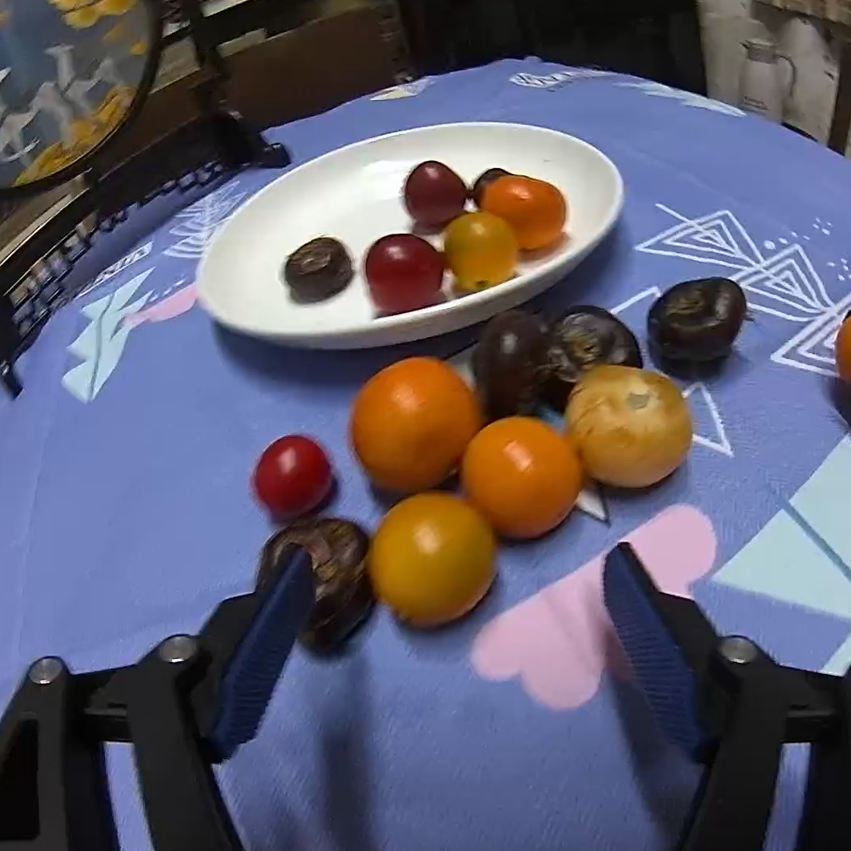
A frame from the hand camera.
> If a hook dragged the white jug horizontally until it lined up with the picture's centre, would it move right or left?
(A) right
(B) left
B
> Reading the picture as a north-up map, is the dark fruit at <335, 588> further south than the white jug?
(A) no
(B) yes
B
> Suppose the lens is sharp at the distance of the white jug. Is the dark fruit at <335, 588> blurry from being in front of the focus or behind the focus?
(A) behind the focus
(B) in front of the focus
B
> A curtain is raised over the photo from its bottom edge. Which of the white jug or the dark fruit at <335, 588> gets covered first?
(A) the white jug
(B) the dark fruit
B
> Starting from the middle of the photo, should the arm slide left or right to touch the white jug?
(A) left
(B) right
B
